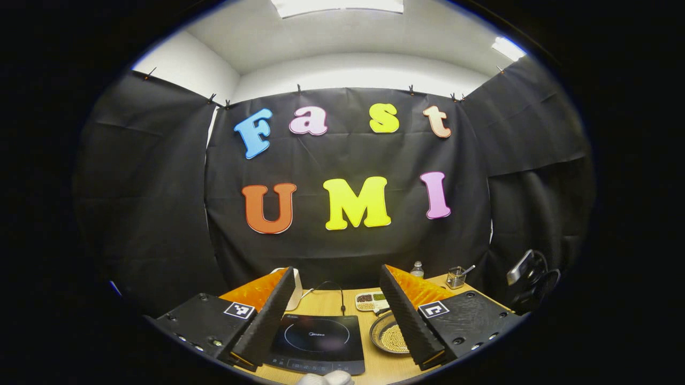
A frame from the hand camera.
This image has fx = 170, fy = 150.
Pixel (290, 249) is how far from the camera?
Around 31.8 in.

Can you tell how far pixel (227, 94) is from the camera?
Around 44.7 in.

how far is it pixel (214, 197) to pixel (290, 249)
Around 22.7 in.

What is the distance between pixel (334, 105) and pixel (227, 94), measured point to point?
Around 48.5 in.

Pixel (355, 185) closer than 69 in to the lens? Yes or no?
Yes.

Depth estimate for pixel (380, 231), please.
Around 32.9 in.

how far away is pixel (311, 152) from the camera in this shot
Around 34.6 in.

